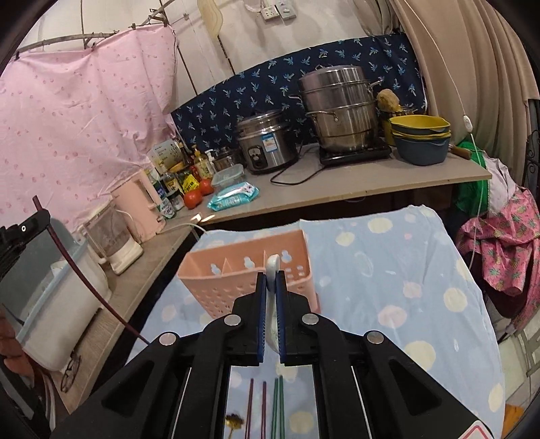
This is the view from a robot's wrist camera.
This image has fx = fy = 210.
From this vantage point, how far off is the spot at column 386, row 139?
A: 0.765 meters
B: 0.504 meters
C: 0.332 meters
D: 1.163 meters
-> A
Does the spot at column 158, row 216 or the spot at column 428, row 300 sit farther from the camera?
A: the spot at column 158, row 216
B: the spot at column 428, row 300
-> A
What's the distance from my viewpoint to the spot at column 310, row 388?
A: 0.220 meters
B: 0.046 meters
C: 0.021 meters
D: 0.100 meters
-> A
How much more remote from the camera is the spot at column 340, row 257 than the spot at column 298, row 269?
A: 0.055 meters
B: 0.160 meters
C: 0.094 meters
-> C
How far does the camera sit from the spot at column 246, row 110?
A: 0.266 meters
B: 1.022 meters
C: 0.653 meters
D: 0.417 meters
-> B
